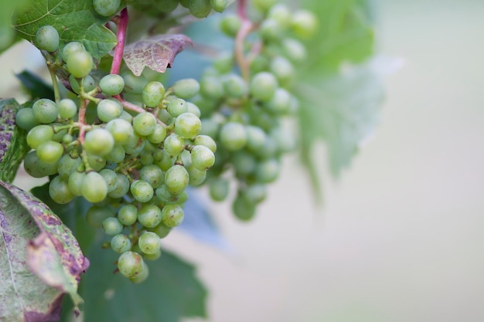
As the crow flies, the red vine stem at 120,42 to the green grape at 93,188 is 74 mm.
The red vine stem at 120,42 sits 371 mm from the camera.
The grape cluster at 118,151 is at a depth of 350 mm.
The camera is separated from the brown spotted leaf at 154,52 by 374 mm.
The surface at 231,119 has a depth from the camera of 484 mm.
